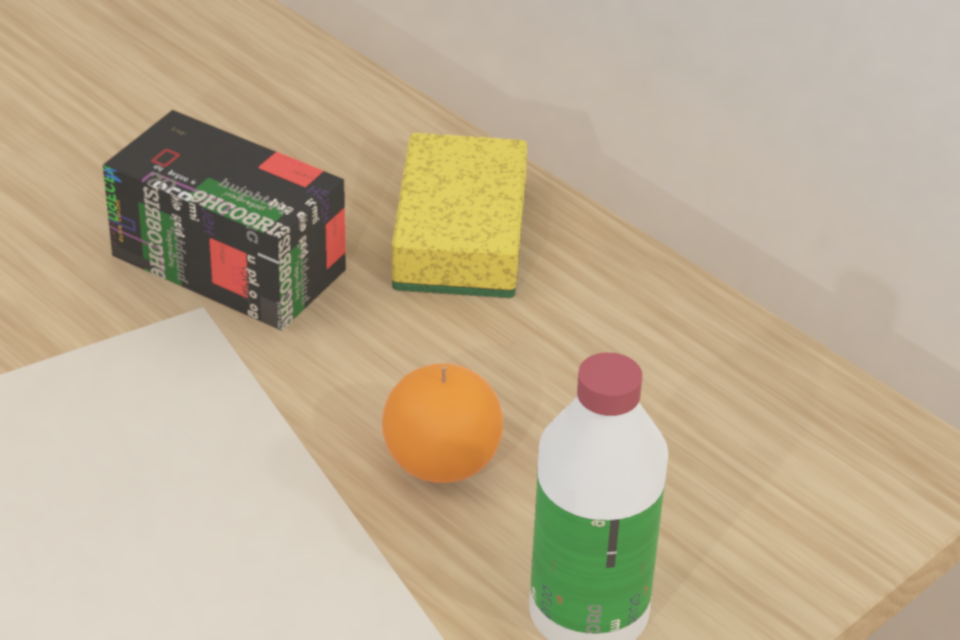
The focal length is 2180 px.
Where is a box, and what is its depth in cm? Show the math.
Pixel: (226, 218)
Opposite edges: (104, 163), (345, 269)
Span in pixels = √((345 − 104)² + (269 − 163)²) = 263 px
True span ≈ 15.6 cm
Distance from the camera = focal length × true span ÷ span in pixels = 2180 × 15.6 ÷ 263 = 129.3 cm
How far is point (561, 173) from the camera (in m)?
1.574
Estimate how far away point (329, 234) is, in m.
1.284
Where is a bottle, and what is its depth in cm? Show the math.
Pixel: (598, 508)
Opposite edges: (536, 492), (662, 502)
Span in pixels = √((662 − 536)² + (502 − 492)²) = 126 px
True span ≈ 6.0 cm
Distance from the camera = focal length × true span ÷ span in pixels = 2180 × 6.0 ÷ 126 = 103.8 cm
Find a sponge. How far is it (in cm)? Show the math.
Pixel: (460, 216)
Opposite edges: (397, 211), (521, 219)
Span in pixels = √((521 − 397)² + (219 − 211)²) = 124 px
True span ≈ 7.4 cm
Distance from the camera = focal length × true span ÷ span in pixels = 2180 × 7.4 ÷ 124 = 130.1 cm
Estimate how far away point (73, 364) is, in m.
1.249
